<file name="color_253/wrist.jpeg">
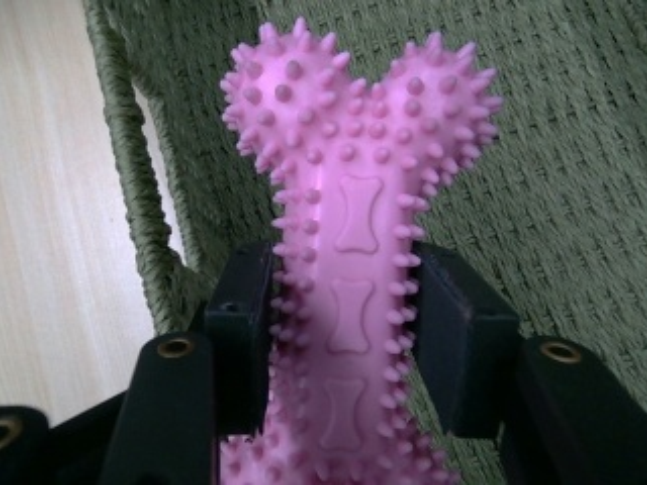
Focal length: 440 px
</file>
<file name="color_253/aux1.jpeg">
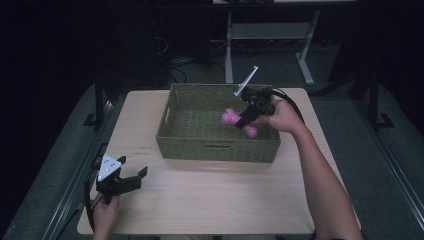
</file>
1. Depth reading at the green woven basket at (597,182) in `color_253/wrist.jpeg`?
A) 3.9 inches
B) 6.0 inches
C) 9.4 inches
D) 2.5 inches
C
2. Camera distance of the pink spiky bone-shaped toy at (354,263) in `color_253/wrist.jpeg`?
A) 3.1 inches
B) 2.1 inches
A
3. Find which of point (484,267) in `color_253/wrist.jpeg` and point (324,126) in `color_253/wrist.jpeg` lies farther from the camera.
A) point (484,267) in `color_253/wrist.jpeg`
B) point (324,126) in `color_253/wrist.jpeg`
A
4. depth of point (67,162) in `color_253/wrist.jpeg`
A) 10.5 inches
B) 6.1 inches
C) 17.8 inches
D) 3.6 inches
A
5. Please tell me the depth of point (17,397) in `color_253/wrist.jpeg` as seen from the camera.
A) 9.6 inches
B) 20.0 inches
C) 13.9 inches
A
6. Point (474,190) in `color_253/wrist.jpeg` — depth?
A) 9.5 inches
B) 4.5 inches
A
